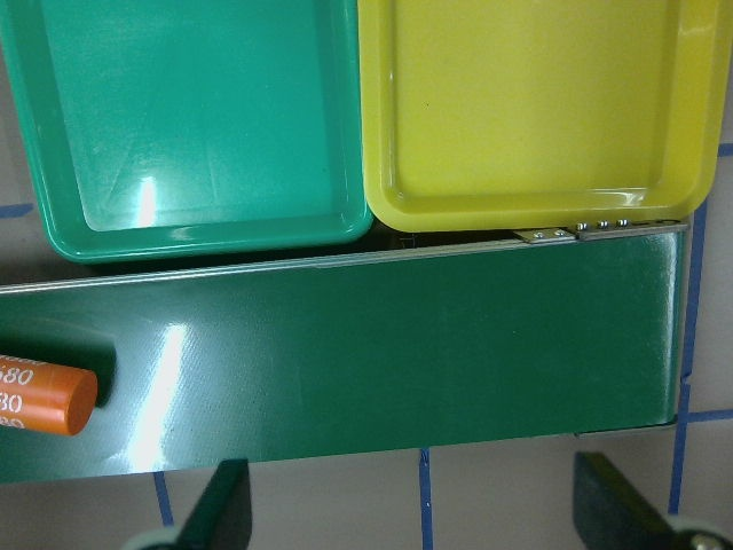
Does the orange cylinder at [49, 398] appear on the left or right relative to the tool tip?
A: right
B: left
B

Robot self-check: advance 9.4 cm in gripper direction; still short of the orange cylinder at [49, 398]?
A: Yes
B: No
A

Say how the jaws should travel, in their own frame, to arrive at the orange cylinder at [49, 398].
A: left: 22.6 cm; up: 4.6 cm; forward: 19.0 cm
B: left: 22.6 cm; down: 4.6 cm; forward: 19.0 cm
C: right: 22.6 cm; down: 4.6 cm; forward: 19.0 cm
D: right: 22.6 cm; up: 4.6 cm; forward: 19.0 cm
B

